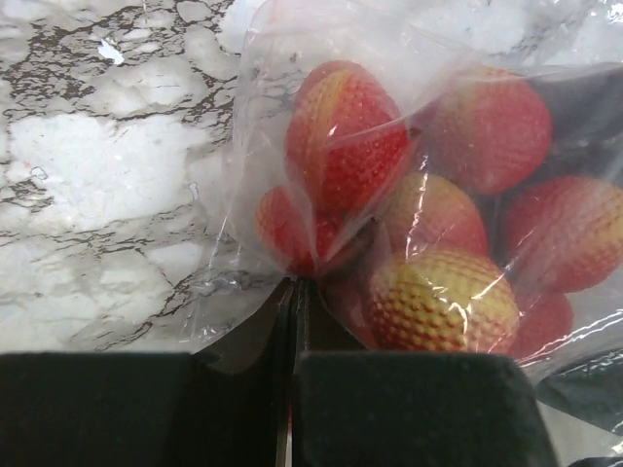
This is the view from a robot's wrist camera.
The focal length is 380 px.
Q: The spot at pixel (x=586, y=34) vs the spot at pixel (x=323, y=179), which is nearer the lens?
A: the spot at pixel (x=323, y=179)
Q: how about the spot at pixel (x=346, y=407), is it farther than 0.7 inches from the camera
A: yes
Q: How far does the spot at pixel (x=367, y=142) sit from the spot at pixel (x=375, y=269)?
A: 1.6 inches
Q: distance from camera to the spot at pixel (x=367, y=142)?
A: 4.7 inches
